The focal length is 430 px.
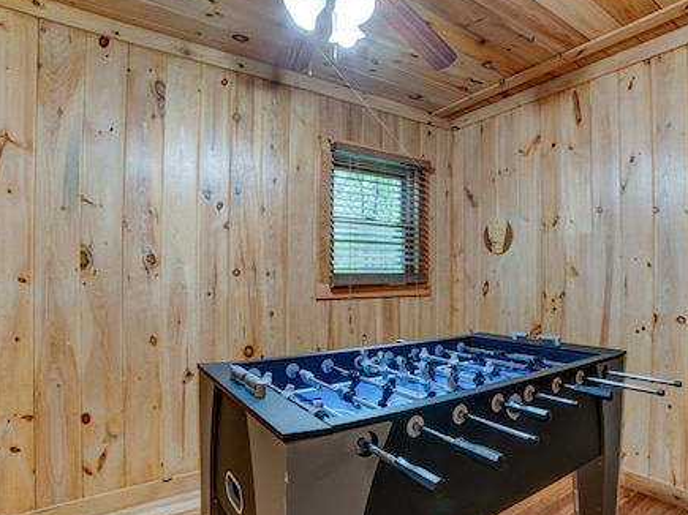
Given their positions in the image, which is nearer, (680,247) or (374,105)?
(680,247)

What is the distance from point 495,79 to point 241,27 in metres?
1.59

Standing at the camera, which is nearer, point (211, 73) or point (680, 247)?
point (680, 247)

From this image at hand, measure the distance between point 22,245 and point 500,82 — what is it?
2.79m

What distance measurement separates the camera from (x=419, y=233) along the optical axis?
333 cm

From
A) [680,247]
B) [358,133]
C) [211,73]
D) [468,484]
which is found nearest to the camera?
[468,484]

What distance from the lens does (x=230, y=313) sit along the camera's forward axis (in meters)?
2.57

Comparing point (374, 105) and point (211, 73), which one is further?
point (374, 105)

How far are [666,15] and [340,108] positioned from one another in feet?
6.19

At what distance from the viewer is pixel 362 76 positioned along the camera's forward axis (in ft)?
9.24

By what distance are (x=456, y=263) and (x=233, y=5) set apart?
89.3 inches

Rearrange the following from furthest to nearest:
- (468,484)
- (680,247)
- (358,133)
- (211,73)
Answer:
(358,133), (211,73), (680,247), (468,484)

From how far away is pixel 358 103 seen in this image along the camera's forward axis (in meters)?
3.04

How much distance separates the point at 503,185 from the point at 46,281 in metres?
2.72

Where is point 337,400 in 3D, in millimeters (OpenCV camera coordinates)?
(-12, 449, 1362)

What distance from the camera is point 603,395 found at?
1274 millimetres

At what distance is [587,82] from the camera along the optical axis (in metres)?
2.46

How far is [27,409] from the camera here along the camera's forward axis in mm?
2128

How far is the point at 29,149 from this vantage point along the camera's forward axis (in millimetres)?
2170

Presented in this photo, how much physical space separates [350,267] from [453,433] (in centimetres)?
195

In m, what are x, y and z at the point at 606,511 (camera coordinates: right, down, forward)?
(1.02, 0.99, 1.55)

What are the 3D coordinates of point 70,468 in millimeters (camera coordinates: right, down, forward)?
(-1258, 991, 2195)

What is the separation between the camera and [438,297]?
11.1 feet
